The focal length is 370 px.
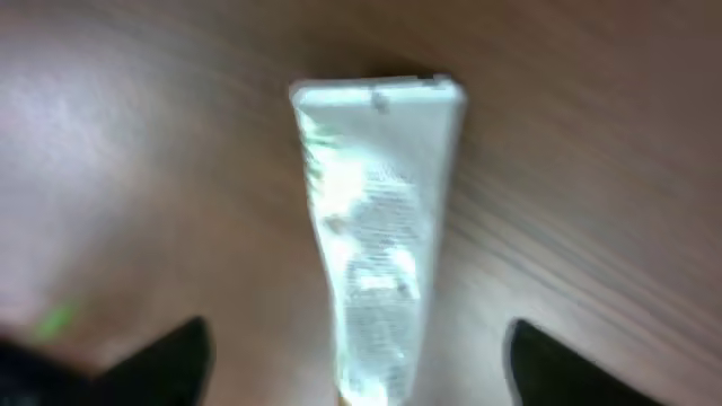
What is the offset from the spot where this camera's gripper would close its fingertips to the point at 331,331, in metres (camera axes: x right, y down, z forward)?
(-0.019, 0.057, 0.164)

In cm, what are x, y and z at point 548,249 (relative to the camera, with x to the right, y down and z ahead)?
(10.8, 2.7, 20.5)

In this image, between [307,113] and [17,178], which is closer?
[307,113]

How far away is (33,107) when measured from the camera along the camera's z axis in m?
0.216

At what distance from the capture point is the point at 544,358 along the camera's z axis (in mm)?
74

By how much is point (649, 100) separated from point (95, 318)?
1.299 feet

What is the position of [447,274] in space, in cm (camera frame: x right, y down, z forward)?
(5.4, 4.4, 22.2)

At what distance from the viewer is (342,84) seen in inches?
7.20

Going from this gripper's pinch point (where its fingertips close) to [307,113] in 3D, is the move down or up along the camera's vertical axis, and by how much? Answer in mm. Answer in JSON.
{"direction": "up", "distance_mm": 76}

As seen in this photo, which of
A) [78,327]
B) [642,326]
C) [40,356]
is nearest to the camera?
[642,326]

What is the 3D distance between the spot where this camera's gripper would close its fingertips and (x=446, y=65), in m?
0.132

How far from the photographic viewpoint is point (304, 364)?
11.01 inches

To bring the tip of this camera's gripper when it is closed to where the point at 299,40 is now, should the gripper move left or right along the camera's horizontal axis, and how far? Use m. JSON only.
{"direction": "left", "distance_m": 0.028}

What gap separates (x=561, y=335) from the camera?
23.0cm

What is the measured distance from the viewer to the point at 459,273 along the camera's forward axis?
0.724ft

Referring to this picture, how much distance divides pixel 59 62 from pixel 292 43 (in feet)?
0.445

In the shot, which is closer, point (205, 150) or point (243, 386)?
point (205, 150)

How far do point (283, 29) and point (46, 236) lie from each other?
0.766 ft

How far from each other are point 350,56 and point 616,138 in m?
0.134

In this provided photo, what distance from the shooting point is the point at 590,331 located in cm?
22.4

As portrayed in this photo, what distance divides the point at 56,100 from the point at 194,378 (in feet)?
0.698

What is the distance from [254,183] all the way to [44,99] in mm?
132

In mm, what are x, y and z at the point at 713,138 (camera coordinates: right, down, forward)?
(164, -29, 168)

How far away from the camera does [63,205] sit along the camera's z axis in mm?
246

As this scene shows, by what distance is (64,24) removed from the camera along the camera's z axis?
191mm

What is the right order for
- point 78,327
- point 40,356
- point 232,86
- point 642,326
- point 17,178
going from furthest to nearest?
point 40,356 → point 78,327 → point 17,178 → point 642,326 → point 232,86
